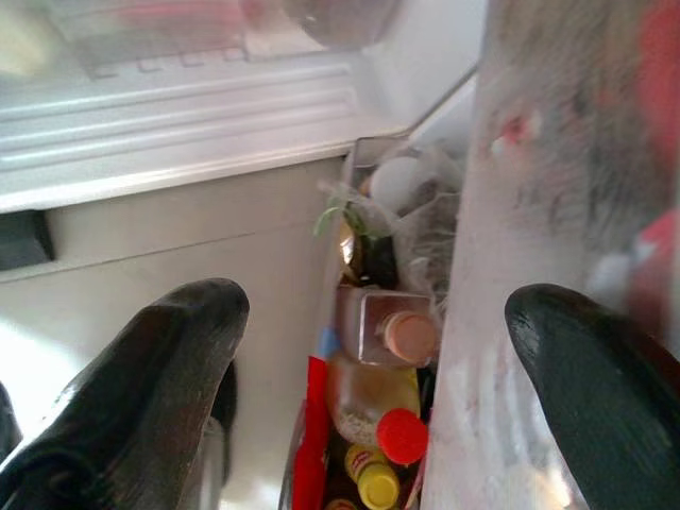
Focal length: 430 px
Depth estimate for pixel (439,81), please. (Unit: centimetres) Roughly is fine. 43
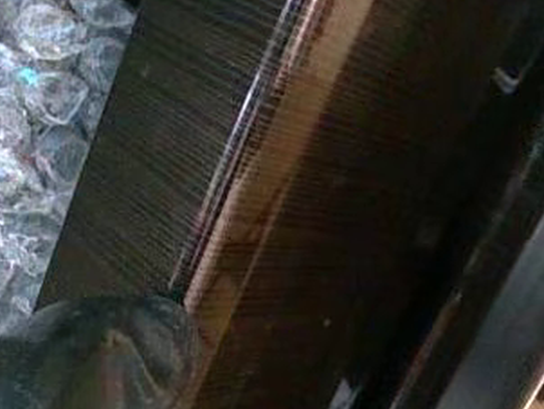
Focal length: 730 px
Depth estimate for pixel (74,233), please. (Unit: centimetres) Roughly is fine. 12
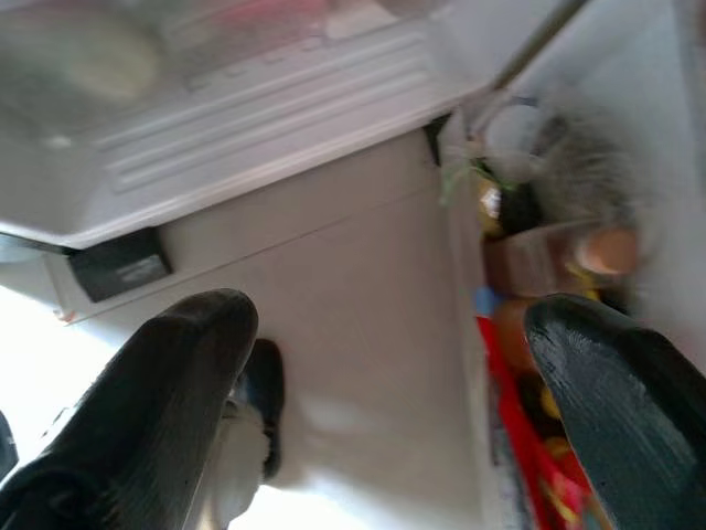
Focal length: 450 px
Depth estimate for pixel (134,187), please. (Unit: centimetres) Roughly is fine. 54
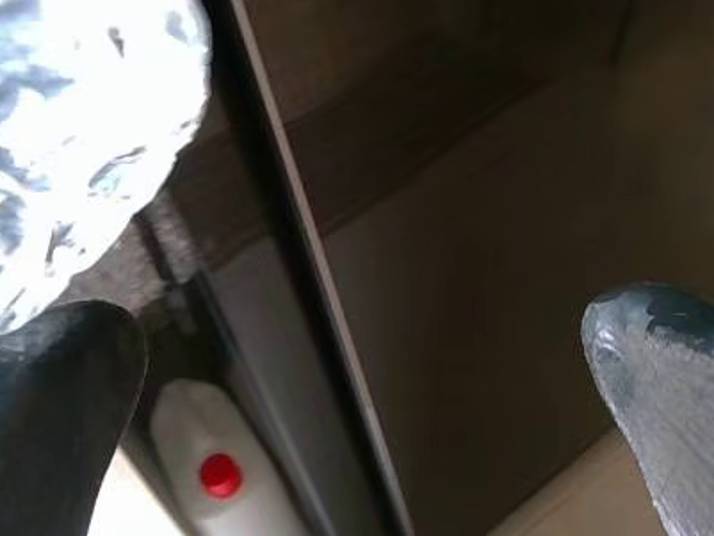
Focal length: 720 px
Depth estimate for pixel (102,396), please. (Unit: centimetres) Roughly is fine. 9
